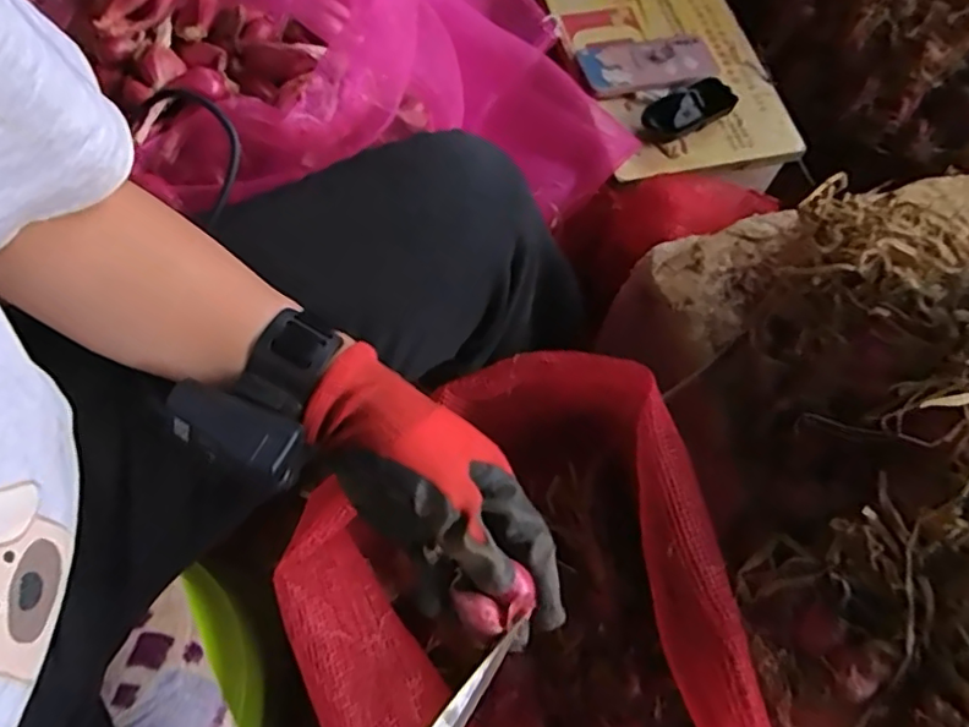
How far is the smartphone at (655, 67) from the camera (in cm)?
85.8
